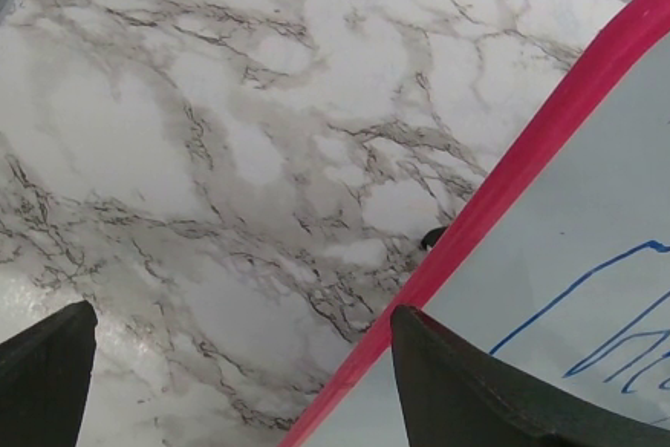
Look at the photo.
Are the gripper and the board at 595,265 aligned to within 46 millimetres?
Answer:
No
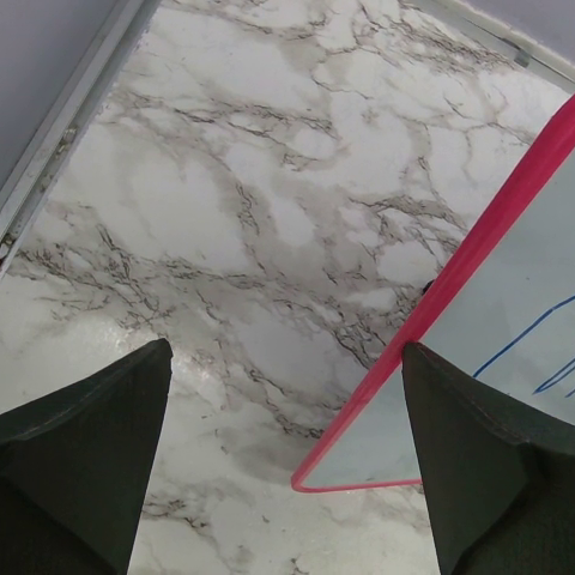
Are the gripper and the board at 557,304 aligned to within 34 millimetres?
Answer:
No
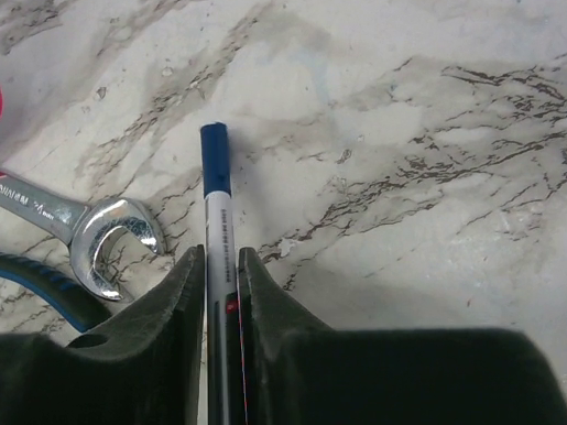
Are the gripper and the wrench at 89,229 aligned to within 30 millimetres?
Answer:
No
